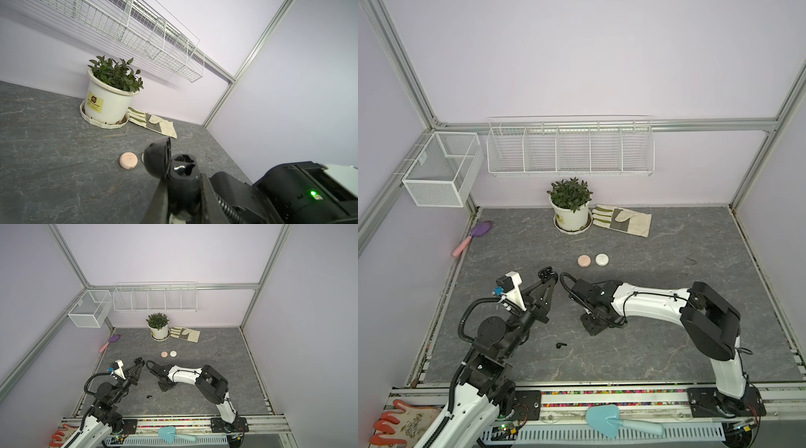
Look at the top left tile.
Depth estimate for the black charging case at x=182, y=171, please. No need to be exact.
The depth is 81 millimetres.
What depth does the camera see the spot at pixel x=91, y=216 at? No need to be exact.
About 239 millimetres.
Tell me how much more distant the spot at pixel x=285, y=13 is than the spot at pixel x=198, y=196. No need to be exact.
It's 697 millimetres deeper.
